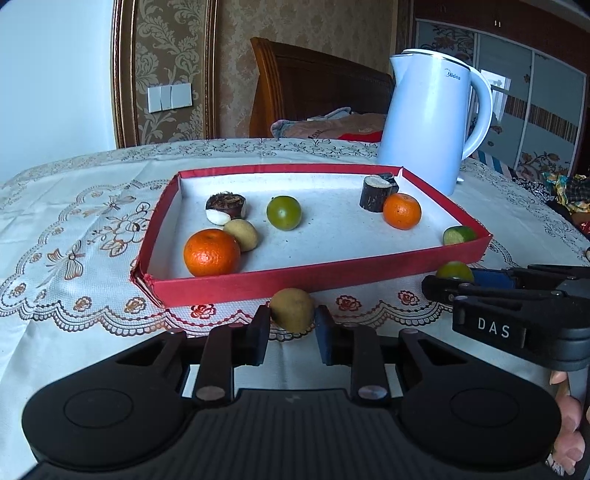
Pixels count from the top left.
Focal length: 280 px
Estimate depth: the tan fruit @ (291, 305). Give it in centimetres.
15.9 centimetres.
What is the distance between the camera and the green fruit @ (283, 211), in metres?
0.259 metres.
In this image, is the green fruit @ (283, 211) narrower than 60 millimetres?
Yes.
